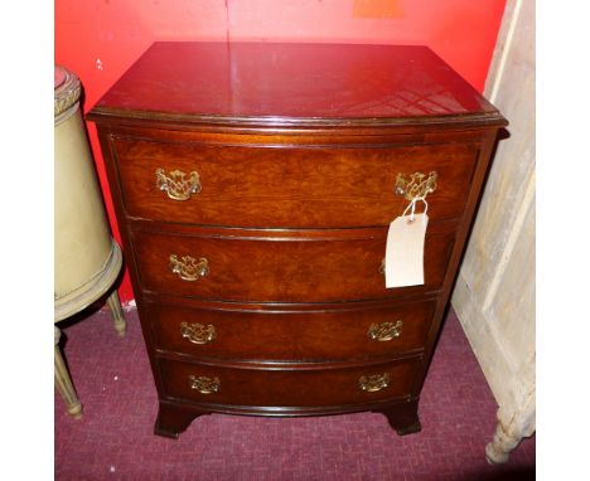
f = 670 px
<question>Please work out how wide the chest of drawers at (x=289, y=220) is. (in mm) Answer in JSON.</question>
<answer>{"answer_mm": 598}</answer>
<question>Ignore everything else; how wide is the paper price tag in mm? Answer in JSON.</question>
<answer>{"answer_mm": 59}</answer>
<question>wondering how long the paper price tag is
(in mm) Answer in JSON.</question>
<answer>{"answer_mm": 115}</answer>
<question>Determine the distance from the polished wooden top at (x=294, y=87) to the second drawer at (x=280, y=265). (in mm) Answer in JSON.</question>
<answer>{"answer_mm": 286}</answer>
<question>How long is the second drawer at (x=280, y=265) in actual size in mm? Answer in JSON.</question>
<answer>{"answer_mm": 513}</answer>
